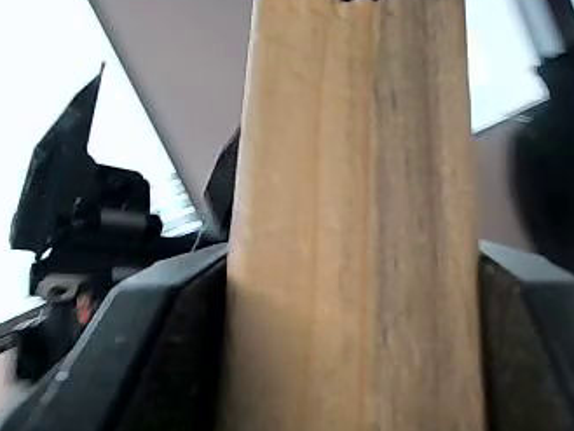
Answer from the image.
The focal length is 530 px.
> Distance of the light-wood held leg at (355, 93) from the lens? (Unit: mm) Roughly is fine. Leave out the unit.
88
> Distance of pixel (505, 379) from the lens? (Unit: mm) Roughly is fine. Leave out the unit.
70
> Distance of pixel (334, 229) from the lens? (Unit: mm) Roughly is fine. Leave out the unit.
81
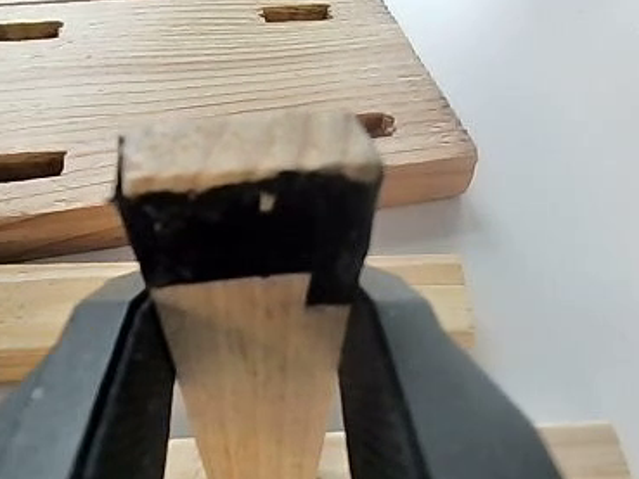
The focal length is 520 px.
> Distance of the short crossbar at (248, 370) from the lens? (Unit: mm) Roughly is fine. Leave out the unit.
83
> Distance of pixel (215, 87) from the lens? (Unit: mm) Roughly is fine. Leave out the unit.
206
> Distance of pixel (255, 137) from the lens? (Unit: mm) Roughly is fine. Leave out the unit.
67
